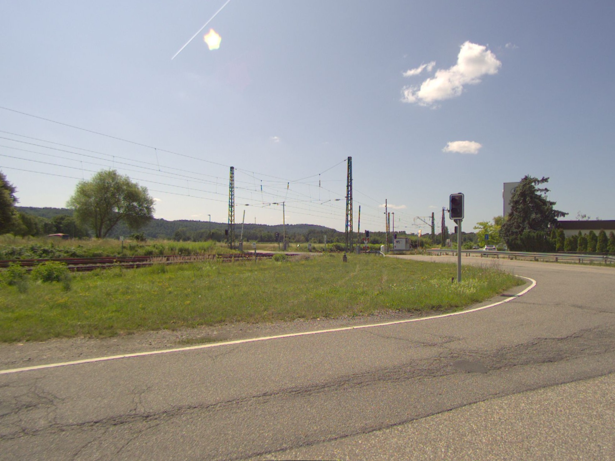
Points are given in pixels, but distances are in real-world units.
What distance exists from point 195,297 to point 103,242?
32.8 m

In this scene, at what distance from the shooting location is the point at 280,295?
973 centimetres

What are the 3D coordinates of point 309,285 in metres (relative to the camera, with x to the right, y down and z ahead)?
(0.06, 1.66, 11.80)

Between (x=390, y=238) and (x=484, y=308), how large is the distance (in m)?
46.2

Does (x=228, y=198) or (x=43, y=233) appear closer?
(x=43, y=233)

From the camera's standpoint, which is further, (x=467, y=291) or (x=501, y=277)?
(x=501, y=277)

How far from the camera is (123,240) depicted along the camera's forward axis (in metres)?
39.1

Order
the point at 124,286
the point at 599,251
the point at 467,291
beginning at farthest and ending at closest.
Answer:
the point at 599,251, the point at 124,286, the point at 467,291

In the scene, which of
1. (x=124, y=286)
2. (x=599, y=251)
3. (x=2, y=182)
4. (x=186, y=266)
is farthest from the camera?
(x=2, y=182)

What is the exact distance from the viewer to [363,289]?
10626 mm

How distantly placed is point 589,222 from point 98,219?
71405mm

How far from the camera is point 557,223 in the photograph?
161 ft

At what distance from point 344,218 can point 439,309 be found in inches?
1411

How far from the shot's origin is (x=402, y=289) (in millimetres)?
9729

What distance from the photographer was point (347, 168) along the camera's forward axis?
146ft

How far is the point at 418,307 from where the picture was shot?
8676 mm

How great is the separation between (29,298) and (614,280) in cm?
1821

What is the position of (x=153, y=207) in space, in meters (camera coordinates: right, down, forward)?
(-27.75, -3.99, 67.90)

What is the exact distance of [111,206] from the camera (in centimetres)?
6757

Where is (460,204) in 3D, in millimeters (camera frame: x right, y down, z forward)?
(4825, -770, 12017)

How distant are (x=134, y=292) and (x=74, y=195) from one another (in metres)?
58.9

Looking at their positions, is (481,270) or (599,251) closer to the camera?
(481,270)

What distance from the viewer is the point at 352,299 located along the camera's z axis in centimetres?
873
